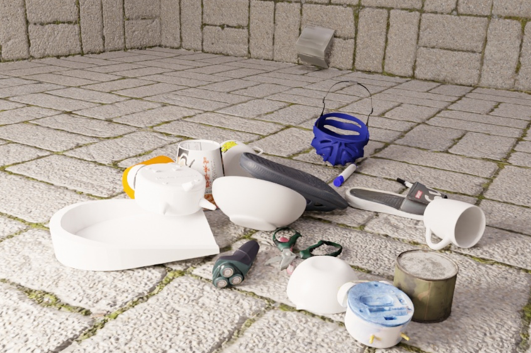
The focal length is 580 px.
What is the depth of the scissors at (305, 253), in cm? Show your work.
Edges: (273, 231), (341, 253)
Actual span across the line of sight ≈ 11.8 cm
Apparent span = √((341 - 273)² + (253 - 231)²) = 71 px
Depth = focal length · actual span / apparent span = 580 · 11.8 / 71 = 96.4 cm
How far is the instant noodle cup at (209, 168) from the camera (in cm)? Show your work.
Edges: (211, 140), (211, 202)
Actual span across the line of sight ≈ 12.9 cm
Apparent span = 202 - 140 = 62 px
Depth = focal length · actual span / apparent span = 580 · 12.9 / 62 = 120.7 cm
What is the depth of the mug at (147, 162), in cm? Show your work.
Edges: (126, 194), (168, 156)
Actual span across the line of sight ≈ 12.0 cm
Apparent span = √((168 - 126)² + (194 - 156)²) = 57 px
Depth = focal length · actual span / apparent span = 580 · 12.0 / 57 = 122.1 cm
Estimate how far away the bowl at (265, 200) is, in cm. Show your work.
Edges: (211, 190), (304, 211)
Actual span across the line of sight ≈ 17.5 cm
Apparent span = √((304 - 211)² + (211 - 190)²) = 95 px
Depth = focal length · actual span / apparent span = 580 · 17.5 / 95 = 106.8 cm
